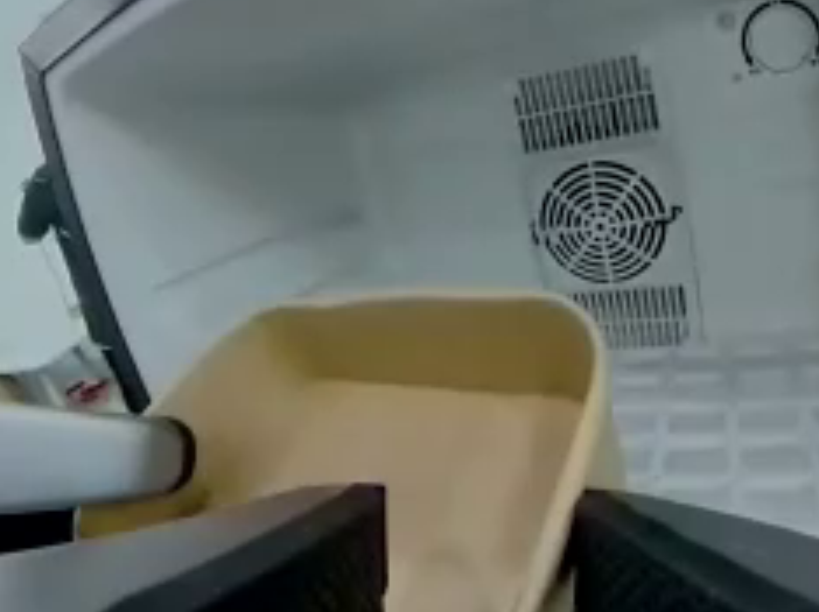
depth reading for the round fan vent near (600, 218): 32.2 cm
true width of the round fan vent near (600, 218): 8.2 cm
